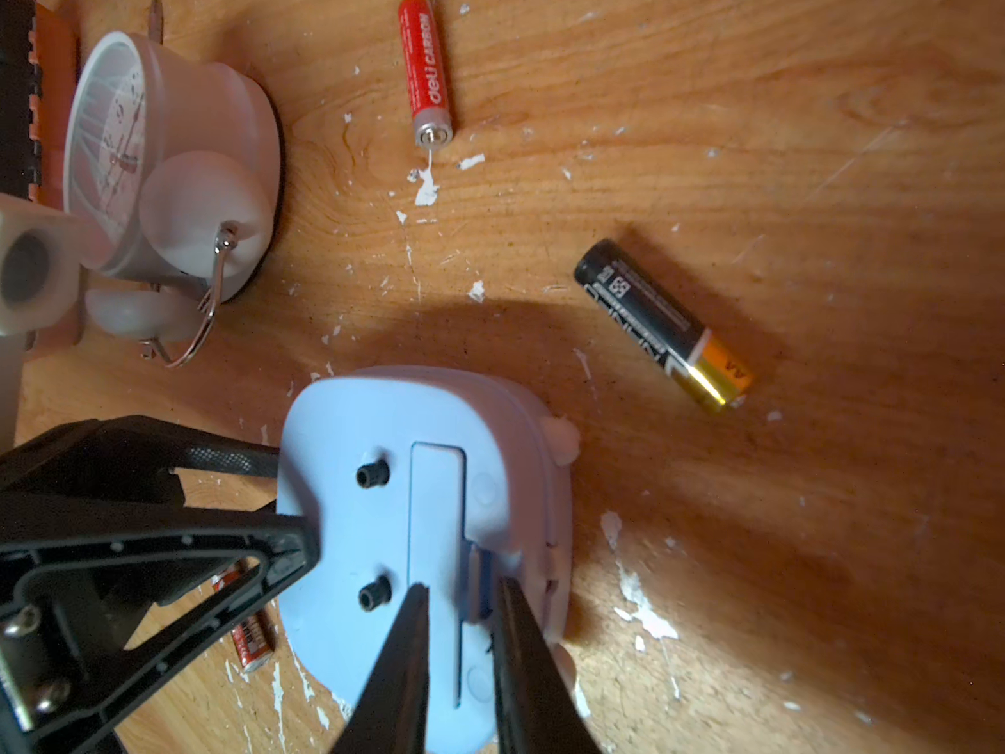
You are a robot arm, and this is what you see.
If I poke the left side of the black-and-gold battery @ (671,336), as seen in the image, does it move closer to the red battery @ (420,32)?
no

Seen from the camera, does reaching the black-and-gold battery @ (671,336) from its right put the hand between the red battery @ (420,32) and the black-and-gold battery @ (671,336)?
no

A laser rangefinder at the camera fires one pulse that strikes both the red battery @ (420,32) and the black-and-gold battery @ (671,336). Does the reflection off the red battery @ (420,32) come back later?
yes

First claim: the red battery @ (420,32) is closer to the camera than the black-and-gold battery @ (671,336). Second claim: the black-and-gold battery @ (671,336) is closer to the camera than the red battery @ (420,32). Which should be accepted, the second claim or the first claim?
the second claim

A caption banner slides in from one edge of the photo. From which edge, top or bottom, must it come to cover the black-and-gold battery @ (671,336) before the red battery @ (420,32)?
bottom

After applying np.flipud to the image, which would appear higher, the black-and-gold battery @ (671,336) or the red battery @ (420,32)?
the black-and-gold battery

